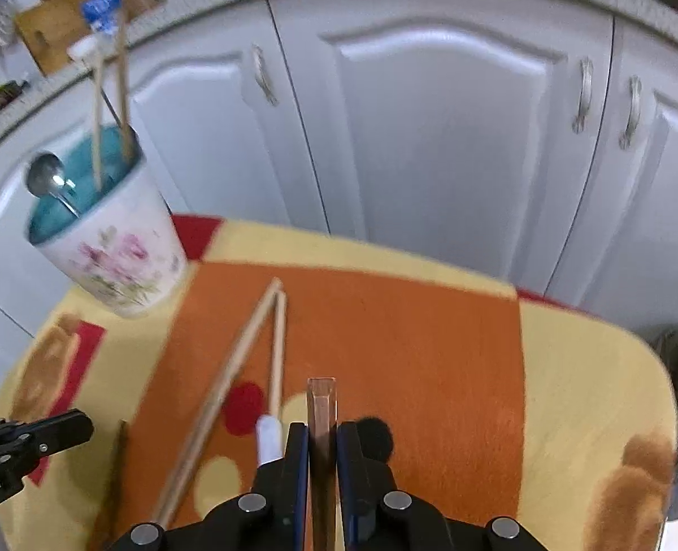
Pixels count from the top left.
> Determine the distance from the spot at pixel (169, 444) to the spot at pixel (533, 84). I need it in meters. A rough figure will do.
0.53 m
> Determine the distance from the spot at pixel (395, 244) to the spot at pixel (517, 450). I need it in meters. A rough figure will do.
0.54 m
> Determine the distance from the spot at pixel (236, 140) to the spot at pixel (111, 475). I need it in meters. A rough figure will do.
0.58 m
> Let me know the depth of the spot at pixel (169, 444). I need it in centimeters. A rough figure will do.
19 cm
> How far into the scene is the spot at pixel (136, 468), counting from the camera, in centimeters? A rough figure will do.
18 cm
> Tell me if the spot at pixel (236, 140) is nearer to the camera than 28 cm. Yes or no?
No
